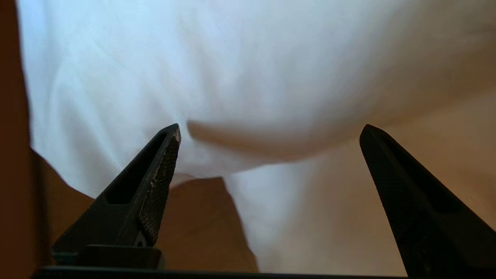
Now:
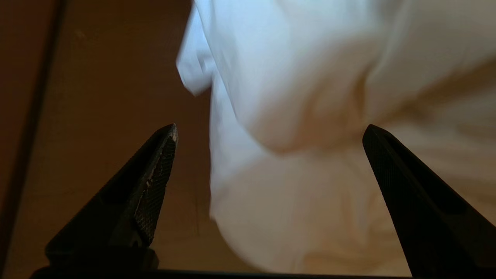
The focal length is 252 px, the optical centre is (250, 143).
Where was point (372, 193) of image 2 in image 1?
out of view
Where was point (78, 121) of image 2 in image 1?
[86, 204]
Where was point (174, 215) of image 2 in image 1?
[221, 265]
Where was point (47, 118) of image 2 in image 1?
[54, 213]
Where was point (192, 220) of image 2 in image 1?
[241, 263]
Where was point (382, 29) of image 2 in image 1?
out of view
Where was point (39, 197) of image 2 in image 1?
out of view
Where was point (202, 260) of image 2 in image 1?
out of view
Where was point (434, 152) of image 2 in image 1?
out of view
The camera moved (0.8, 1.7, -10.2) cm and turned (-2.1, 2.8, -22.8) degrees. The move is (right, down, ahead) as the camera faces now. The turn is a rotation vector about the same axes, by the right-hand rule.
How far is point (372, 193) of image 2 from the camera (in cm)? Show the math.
Same point in image 1: out of view, so can't triangulate
Depth ≈ 26.4 cm
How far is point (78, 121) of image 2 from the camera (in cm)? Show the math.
Same point in image 1: (86, 204)
Lens distortion: small
Corrected for the turn = (86, 204) rotated by (2.1, -2.8, 22.8) degrees = (59, 124)
Disparity in x = 59 - 78 = -19 px
Pixels from centre = 59 - 250 = -191 px
Depth = (focal length · move right - pixels from centre · move ahead) / disparity = (252 · 0.8 - (-191) · (-10.2)) / (-19) = (201.6 - 1948.2) / (-19) = -1746.6 / (-19) = 91.9 cm
